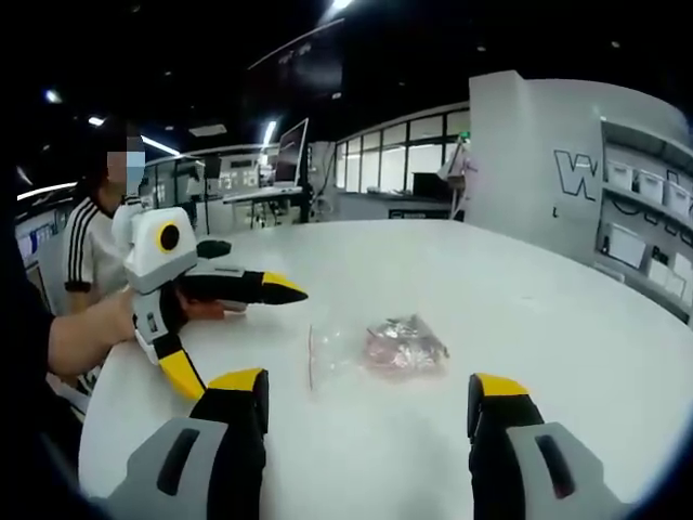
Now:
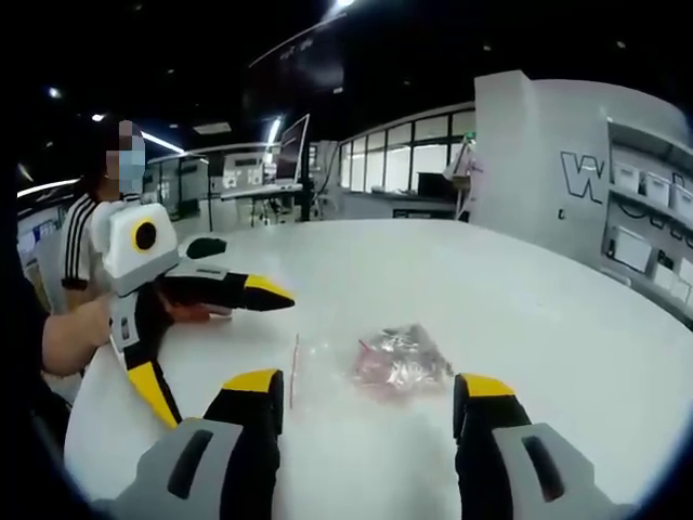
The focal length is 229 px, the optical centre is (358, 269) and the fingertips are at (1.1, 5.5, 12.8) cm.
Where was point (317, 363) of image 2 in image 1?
[330, 350]
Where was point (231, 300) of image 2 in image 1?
[248, 296]
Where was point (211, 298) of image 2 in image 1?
[228, 295]
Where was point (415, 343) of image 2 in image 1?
[415, 330]
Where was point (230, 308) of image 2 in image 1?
[246, 303]
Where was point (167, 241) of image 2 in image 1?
[188, 241]
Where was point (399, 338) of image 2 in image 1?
[401, 326]
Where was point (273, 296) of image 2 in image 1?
[289, 290]
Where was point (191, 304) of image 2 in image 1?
[208, 301]
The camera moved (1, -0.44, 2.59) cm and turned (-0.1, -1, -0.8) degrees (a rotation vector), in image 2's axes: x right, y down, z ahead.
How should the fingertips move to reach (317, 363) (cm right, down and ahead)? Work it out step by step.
Match in image 1: (330, 350)
Lens distortion: small
With the camera's turn undone = (330, 350) rotated by (0.1, 1, 0.8) degrees = (333, 349)
Disparity in x = 333 − 317 = 16 px
Pixels from centre = 333 − 358 = -25 px
Depth = (focal length × move right − pixels from centre × move ahead) ÷ disparity = (229 × 1 − (-25) × 2.59) ÷ 16 = (229 − (-64.75)) ÷ 16 = 293.75 ÷ 16 = 18.4 cm
Right of the camera ≈ -3.5 cm
Down from the camera ≈ 8.1 cm
Offset = (right, down, depth) − fingertips = (-3.5, 8.1, 18.4) − (1.1, 5.5, 12.8) = (-4.6, 2.6, 5.6) cm
Between the fingers? no
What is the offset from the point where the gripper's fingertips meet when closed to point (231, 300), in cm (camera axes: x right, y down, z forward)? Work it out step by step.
Match in image 1: (248, 296)
Lens distortion: too large to triangulate
Depth by eye ≈ 18.2 cm
Right of the camera ≈ -11.5 cm
Down from the camera ≈ 2.8 cm
Offset = (right, down, depth) − fingertips = (-11.5, 2.8, 18.2) − (1.1, 5.5, 12.8) = (-12.6, -2.7, 5.4) cm
Between the fingers? no
